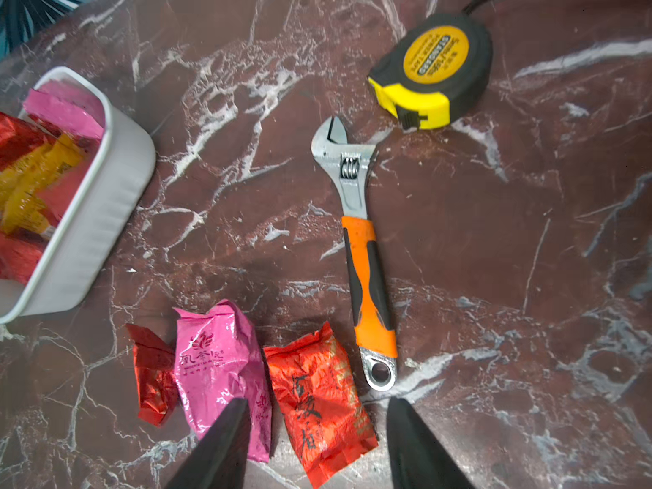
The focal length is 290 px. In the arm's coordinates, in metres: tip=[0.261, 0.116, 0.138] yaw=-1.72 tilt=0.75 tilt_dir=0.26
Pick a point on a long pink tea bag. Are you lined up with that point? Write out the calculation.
Long pink tea bag: at (219, 368)
Where the gripper would land if it went straight down: (374, 362)
Gap right in the image: about -0.108 m
Gap up in the image: about -0.006 m
Image right, in the arm's axes = (cos(yaw), sin(yaw)) = (cos(-1.72), sin(-1.72)) = (-0.149, -0.989)
Image up, in the arm's axes = (-sin(yaw), cos(yaw)) = (0.989, -0.149)
Move = gap right * image right + gap up * image up = -0.108 * (-0.149, -0.989) + (-0.006) * (0.989, -0.149) = (0.010, 0.108) m
Goal = tip + move = (0.261, 0.116) + (0.010, 0.108) = (0.271, 0.224) m
Distance to move = sqrt(0.010^2 + 0.108^2) = 0.108 m
Lined up (within 0.02 m)? 0.108 >= 0.02, so no
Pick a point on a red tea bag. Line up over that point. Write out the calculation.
Red tea bag: at (329, 428)
Where the gripper would land if it went straight down: (374, 362)
Gap right in the image: about -0.029 m
Gap up in the image: about -0.039 m
Image right, in the arm's axes = (cos(yaw), sin(yaw)) = (cos(-1.72), sin(-1.72)) = (-0.149, -0.989)
Image up, in the arm's axes = (-sin(yaw), cos(yaw)) = (0.989, -0.149)
Move = gap right * image right + gap up * image up = -0.029 * (-0.149, -0.989) + (-0.039) * (0.989, -0.149) = (-0.034, 0.034) m
Goal = tip + move = (0.261, 0.116) + (-0.034, 0.034) = (0.227, 0.150) m
Distance to move = sqrt((-0.034)^2 + 0.034^2) = 0.048 m
Lined up before the move (within 0.02 m)? 0.048 >= 0.02, so no
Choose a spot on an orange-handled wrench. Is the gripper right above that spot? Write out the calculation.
Orange-handled wrench: at (343, 159)
Where the gripper would land if it went straight down: (374, 362)
Gap right in the image: about -0.019 m
Gap up in the image: about 0.147 m
Image right, in the arm's axes = (cos(yaw), sin(yaw)) = (cos(-1.72), sin(-1.72)) = (-0.149, -0.989)
Image up, in the arm's axes = (-sin(yaw), cos(yaw)) = (0.989, -0.149)
Move = gap right * image right + gap up * image up = -0.019 * (-0.149, -0.989) + 0.147 * (0.989, -0.149) = (0.148, -0.003) m
Goal = tip + move = (0.261, 0.116) + (0.148, -0.003) = (0.409, 0.113) m
Distance to move = sqrt(0.148^2 + (-0.003)^2) = 0.148 m
Lined up (within 0.02 m)? 0.148 >= 0.02, so no
